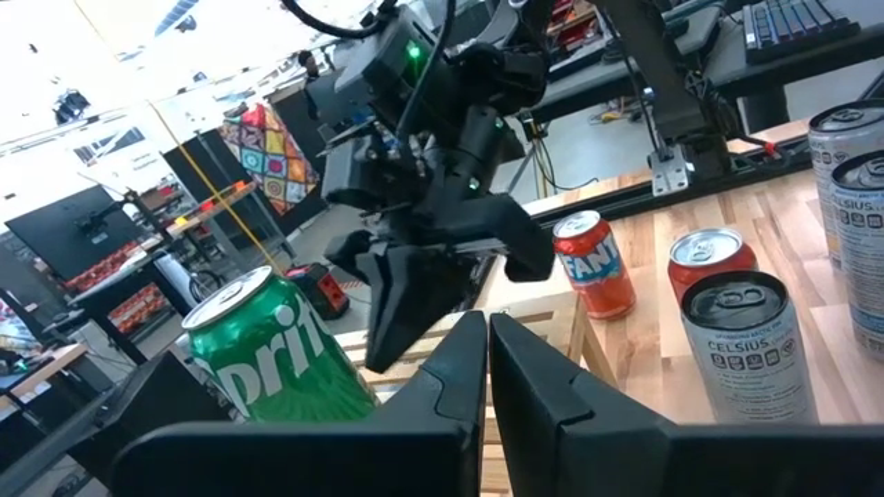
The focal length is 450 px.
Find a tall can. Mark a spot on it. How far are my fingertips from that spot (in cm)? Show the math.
Where the fingertips would meet: at (487, 330), depth ~ 11.0 cm
Tall can: at (587, 250), depth ~ 48.7 cm
Ahead = object depth - fingertip depth = 48.7 - 11.0 = 37.7 cm
Right of the fingertips ~ 14.4 cm
Down from the fingertips ~ -2.1 cm
Straight-line distance = sqrt(ahead**2 + right**2 + down**2) = sqrt(37.7**2 + 14.4**2 + (-2.1)**2) = 40.4 cm
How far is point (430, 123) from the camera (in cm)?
30.6
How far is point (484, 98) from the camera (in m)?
0.34
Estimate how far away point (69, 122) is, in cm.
451.0
